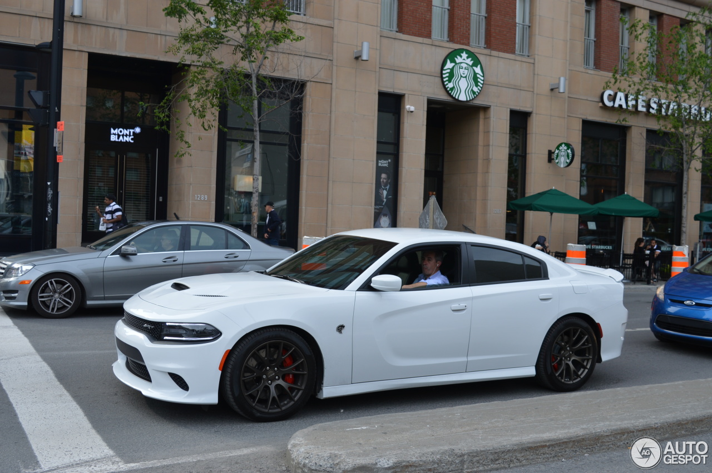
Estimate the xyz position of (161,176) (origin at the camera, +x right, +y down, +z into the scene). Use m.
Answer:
(-5.57, -1.72, 19.44)

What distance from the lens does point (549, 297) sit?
646 cm

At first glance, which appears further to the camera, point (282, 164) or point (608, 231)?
point (608, 231)

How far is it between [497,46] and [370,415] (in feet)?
64.6

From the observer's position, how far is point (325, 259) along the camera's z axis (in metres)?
6.27

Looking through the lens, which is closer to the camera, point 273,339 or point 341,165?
point 273,339

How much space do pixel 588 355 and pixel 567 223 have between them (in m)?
18.5

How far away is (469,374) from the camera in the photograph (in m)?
6.10

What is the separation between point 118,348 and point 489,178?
18631mm

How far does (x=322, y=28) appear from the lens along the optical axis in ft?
65.1

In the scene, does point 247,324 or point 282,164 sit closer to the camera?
point 247,324

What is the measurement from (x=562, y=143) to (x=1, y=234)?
17828mm

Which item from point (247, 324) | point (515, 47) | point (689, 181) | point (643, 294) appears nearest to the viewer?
point (247, 324)

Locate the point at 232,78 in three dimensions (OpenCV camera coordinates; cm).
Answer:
(-296, -380, 1623)

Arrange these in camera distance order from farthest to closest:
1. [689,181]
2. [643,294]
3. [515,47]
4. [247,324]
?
[689,181], [515,47], [643,294], [247,324]

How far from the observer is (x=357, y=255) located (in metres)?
6.11

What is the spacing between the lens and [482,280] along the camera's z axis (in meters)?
6.26

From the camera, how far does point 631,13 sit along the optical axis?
87.1 ft

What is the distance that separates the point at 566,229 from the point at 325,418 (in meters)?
20.5

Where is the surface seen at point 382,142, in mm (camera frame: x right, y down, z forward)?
(834, -2984, 21391)

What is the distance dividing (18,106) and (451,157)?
14.2 metres

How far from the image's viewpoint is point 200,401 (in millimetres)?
5004

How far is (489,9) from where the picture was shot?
23.1m
